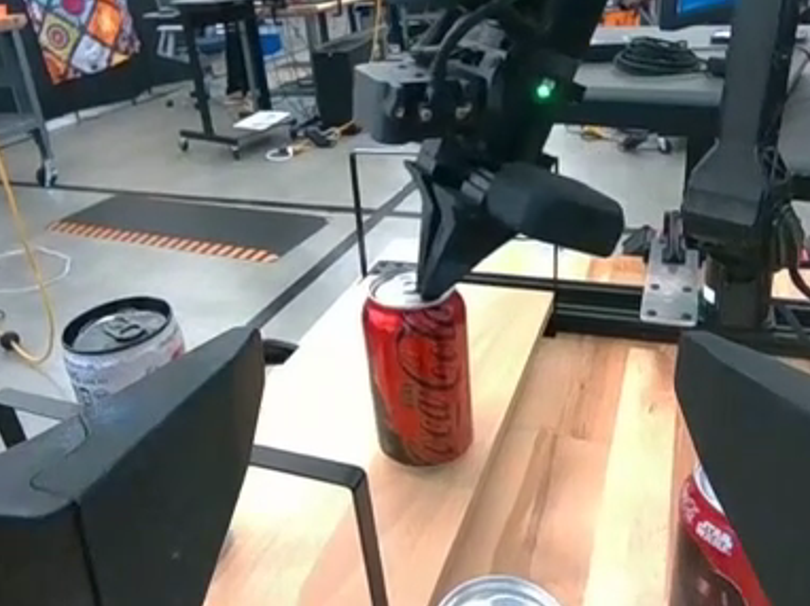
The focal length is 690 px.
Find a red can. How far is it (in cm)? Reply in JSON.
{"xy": [418, 367], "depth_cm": 42.0}
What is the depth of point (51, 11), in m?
4.851
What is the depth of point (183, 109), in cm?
532.3
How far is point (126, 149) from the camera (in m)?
4.639
